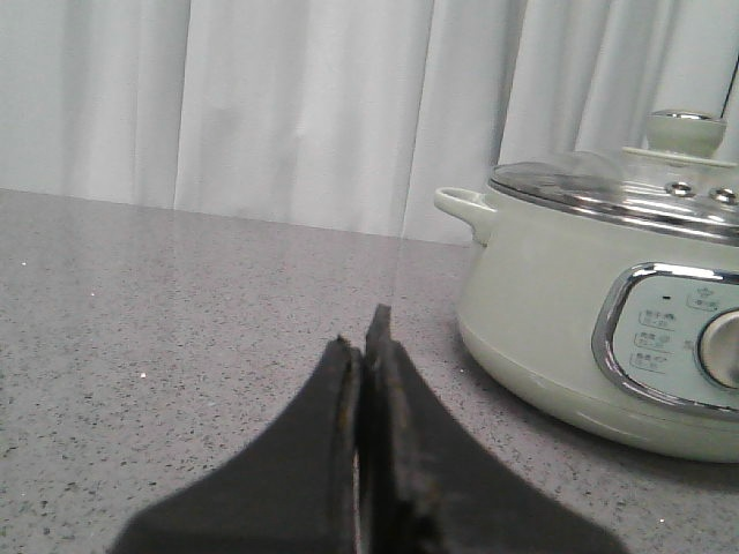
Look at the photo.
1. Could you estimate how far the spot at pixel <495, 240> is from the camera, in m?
0.361 m.
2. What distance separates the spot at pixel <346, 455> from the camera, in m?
Roughly 0.085 m from the viewpoint.
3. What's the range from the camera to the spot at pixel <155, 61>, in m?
Depth: 0.716 m.
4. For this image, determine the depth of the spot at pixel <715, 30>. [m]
I'd say 0.727 m.
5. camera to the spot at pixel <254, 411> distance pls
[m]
The depth is 0.320 m.
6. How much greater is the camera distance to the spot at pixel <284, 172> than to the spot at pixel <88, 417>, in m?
Looks like 0.478 m.
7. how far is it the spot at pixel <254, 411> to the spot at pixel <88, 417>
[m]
About 0.085 m, straight-line.
